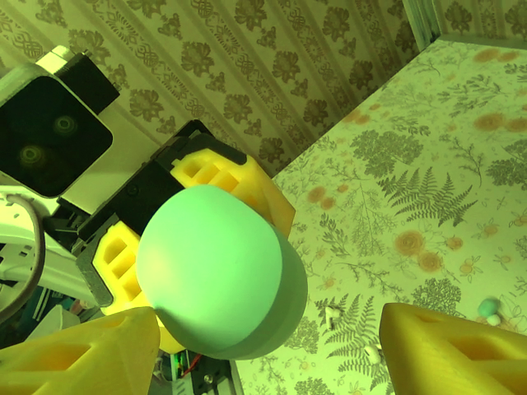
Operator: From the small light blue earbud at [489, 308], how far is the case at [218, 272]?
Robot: 38.2 centimetres
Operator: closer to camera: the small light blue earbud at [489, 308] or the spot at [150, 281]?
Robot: The spot at [150, 281]
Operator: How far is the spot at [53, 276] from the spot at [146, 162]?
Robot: 34.5 centimetres
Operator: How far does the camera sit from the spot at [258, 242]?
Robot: 8.3 centimetres
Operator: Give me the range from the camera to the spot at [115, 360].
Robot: 6.9 centimetres
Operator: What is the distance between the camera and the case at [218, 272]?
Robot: 8.3 centimetres
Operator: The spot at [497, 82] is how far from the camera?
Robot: 53.7 centimetres
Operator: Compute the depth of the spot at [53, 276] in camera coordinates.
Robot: 41.8 centimetres
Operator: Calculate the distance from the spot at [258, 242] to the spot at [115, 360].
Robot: 4.1 centimetres
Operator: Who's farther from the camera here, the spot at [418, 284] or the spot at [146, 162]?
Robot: The spot at [418, 284]
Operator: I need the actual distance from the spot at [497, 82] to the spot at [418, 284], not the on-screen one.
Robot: 38.5 centimetres
